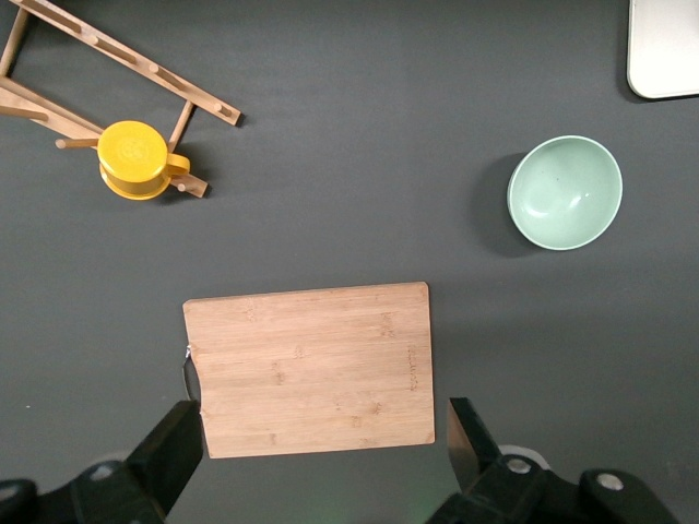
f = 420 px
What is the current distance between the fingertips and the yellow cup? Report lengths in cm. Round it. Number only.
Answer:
39
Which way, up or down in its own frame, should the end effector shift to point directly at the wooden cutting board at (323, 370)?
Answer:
down
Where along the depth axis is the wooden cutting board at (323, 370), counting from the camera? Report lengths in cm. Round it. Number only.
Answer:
59
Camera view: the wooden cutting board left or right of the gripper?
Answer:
left
